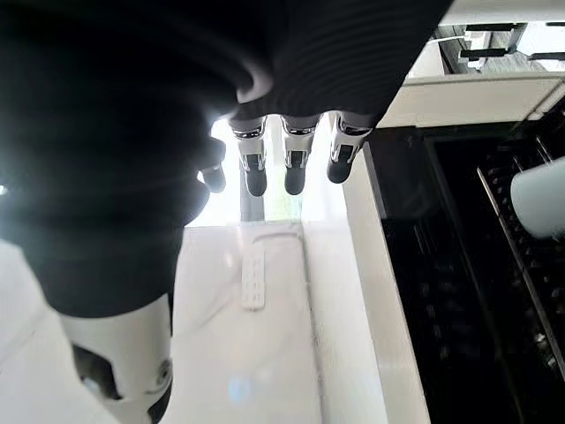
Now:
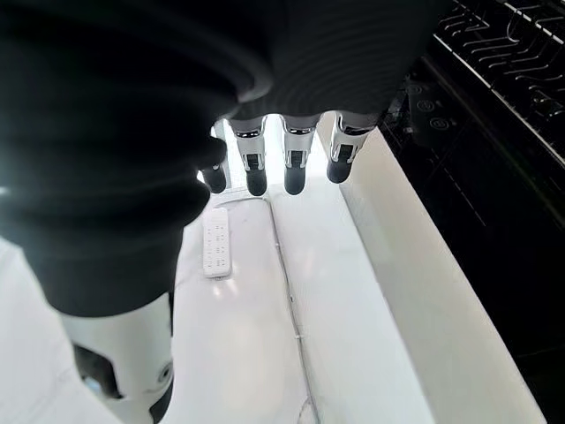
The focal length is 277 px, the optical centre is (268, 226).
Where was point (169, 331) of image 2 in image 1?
on the gripper
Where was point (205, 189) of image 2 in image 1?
on the gripper
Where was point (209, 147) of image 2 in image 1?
on the gripper
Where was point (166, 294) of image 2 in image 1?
on the gripper
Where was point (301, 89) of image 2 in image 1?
on the gripper
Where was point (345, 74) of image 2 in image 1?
on the gripper
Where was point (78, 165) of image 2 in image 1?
on the gripper
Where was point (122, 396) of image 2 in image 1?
on the gripper
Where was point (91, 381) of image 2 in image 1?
on the gripper
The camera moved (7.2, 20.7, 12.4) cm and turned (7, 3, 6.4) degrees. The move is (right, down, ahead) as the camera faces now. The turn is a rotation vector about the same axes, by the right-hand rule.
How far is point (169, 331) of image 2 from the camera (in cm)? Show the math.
In image 1: it moves with the camera, so can't triangulate
Estimated depth ≈ 8.0 cm
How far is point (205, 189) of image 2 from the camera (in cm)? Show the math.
In image 1: it moves with the camera, so can't triangulate
Estimated depth ≈ 6.7 cm
